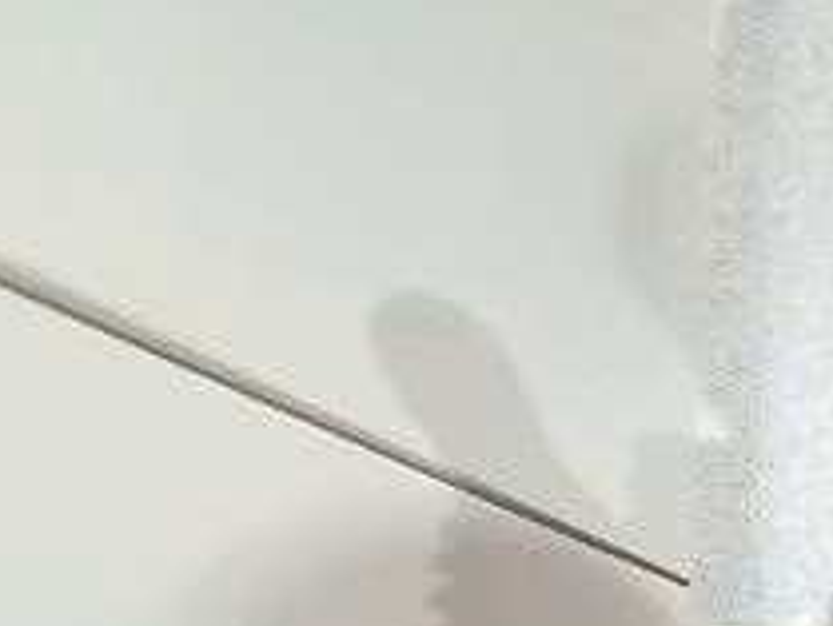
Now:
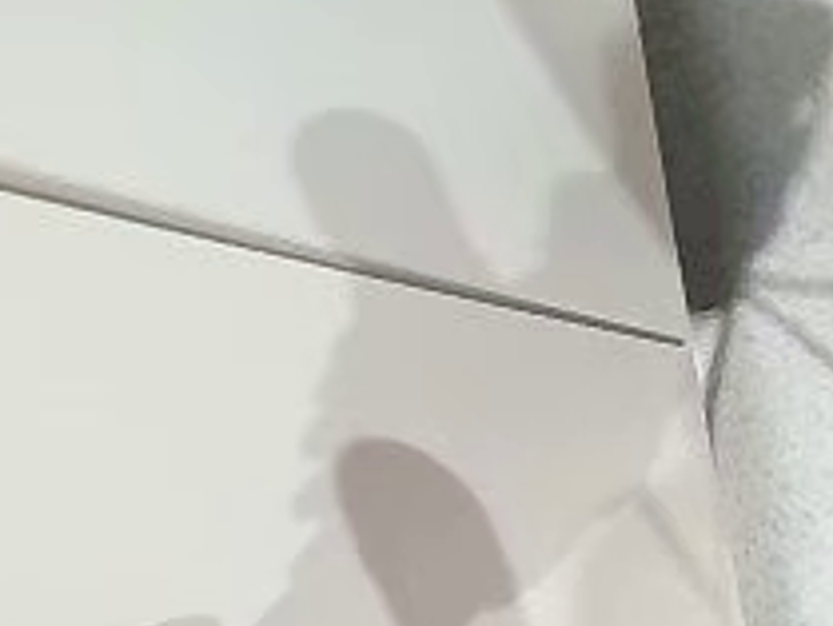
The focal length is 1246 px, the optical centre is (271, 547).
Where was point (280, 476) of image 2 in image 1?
[139, 586]
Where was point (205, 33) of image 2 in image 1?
[176, 95]
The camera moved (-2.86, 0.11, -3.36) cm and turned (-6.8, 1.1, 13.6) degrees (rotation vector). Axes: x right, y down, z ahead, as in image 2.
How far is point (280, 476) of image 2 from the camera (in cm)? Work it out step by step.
Same point in image 1: (139, 586)
Lens distortion: small
Corrected for the turn = (139, 586) rotated by (6.8, -1.1, -13.6) degrees = (110, 472)
Parallax in x = 110 - 280 = -170 px
Pixels from centre = 110 - 271 = -161 px
Depth = (focal length * move right - pixels from centre * move ahead) / parallax = (1246 * (-2.86) - (-161) * (-3.36)) / (-170) = (-3563.56 - 540.96) / (-170) = -4104.52 / (-170) = 24.1 cm
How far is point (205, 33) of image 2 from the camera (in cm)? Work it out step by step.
Same point in image 1: (176, 95)
Lens distortion: too large to triangulate
Depth ~ 23.9 cm
